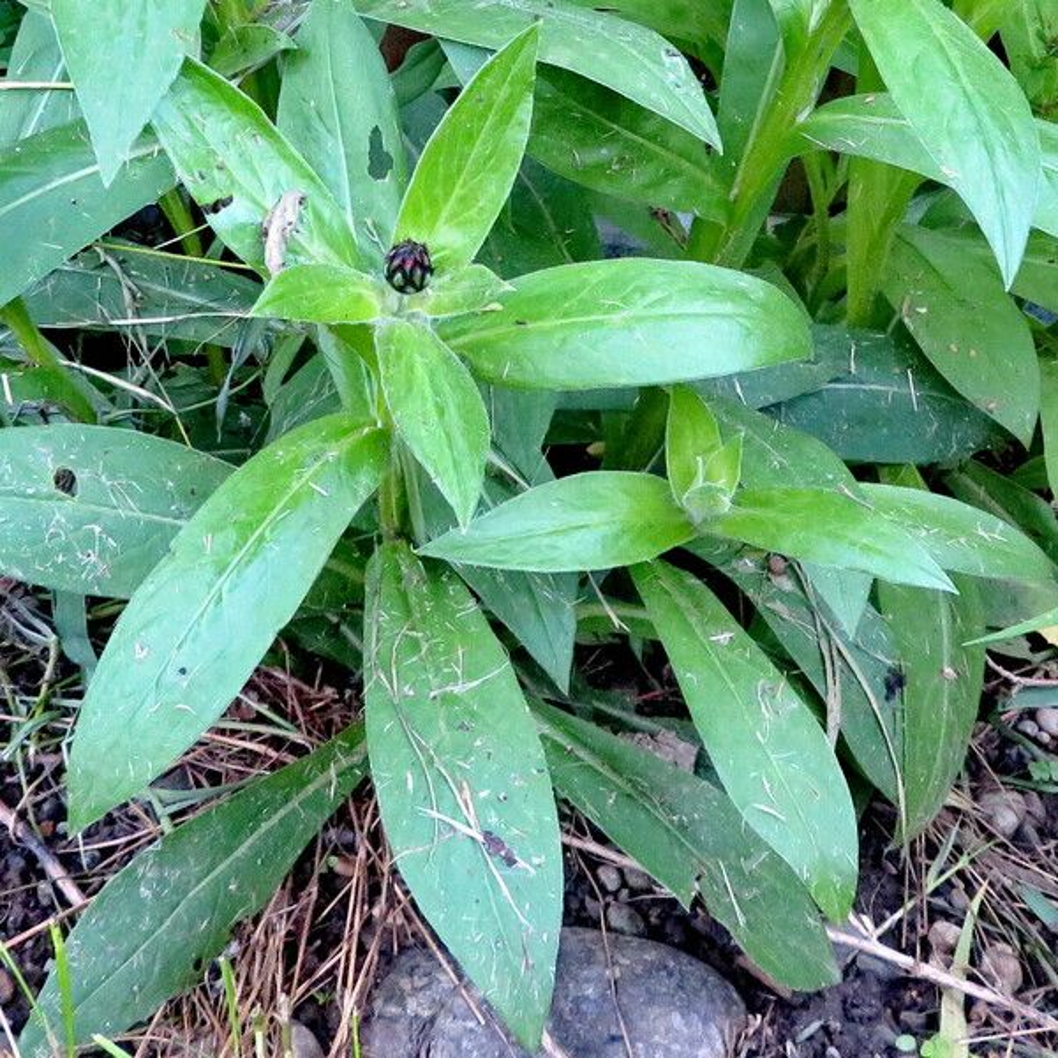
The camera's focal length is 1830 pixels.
how long the small stone seen at (579, 1007) in real life
Answer: It's 5.1 inches long.
How long is the leaf with hole seen at (464, 783) in actual size?
Answer: About 6.3 inches.
Looking at this photo, what's the depth of the small stone seen at (579, 1007)?
Answer: Looks like 24.8 inches.
Estimate the leaf with hole seen at (464, 783)'s real width, not how big it looks in the image.
Answer: My estimate is 2.0 inches.
